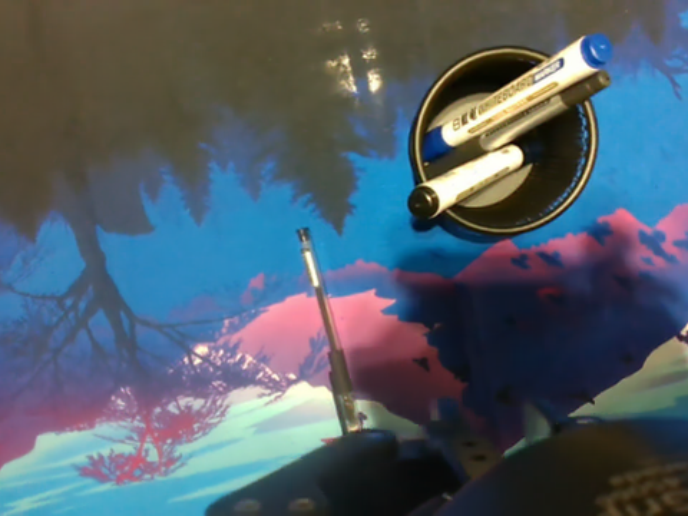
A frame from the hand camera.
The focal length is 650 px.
Depth reading at the point at (x=105, y=73)? A rough figure will do. Reply in plain English. -> The point at (x=105, y=73) sits about 41 centimetres away.
What depth would a depth sensor at the camera report for the point at (x=311, y=357)? A rough figure will do. Reply in plain English. -> 43 centimetres from the camera.
Looking at this photo, what's the depth of the point at (x=360, y=384)? A rough figure will do. Reply in plain English. -> 43 centimetres, roughly.
Estimate depth: the point at (x=324, y=432). A rough figure will do. Reply in plain English. -> That's 44 centimetres.
Quick one: depth of the point at (x=174, y=93)? A rough figure will do. Reply in plain English. -> It's roughly 41 centimetres from the lens.
Please tell me the depth of the point at (x=608, y=268) as seen from the camera. A rough figure will do. Reply in plain English. -> About 42 centimetres from the camera.
In this picture, how far from the camera is the point at (x=635, y=404)? A rough figure will do. Reply in plain English. -> 43 centimetres or so.
